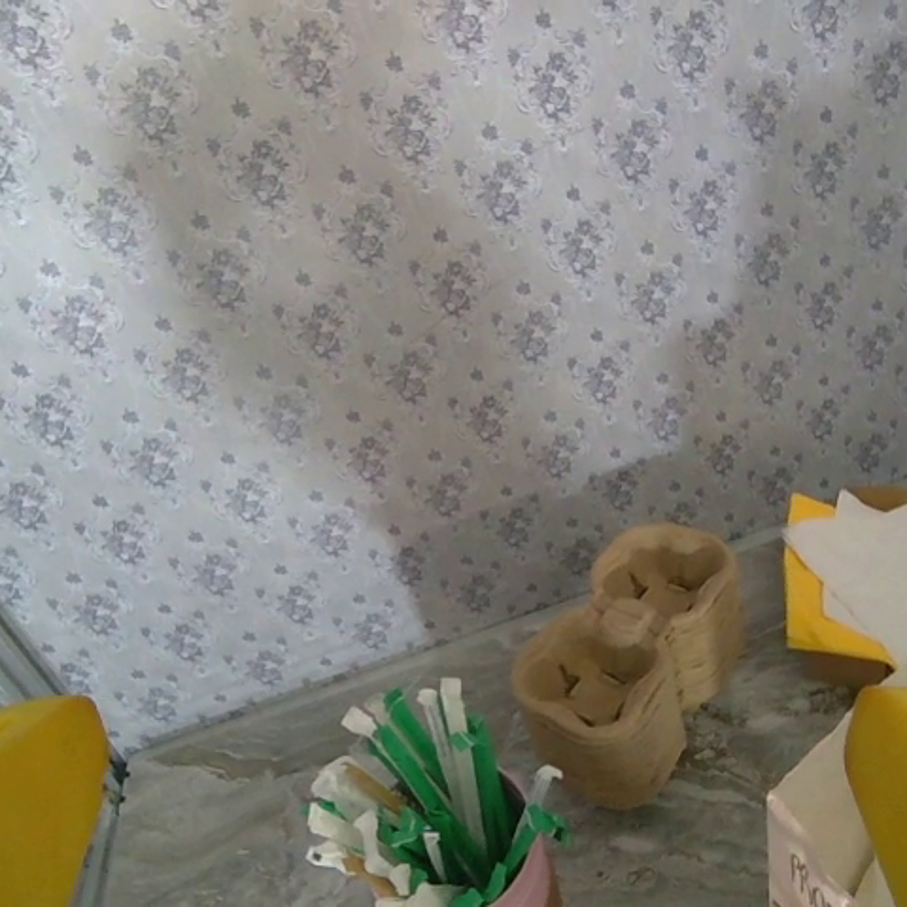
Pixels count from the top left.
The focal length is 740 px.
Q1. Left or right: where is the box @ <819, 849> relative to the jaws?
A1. Right

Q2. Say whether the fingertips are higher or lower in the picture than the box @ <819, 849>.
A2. Higher

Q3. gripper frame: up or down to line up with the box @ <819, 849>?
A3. Down

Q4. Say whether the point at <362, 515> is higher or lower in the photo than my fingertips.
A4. Higher

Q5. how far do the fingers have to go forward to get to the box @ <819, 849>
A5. 10.4 centimeters

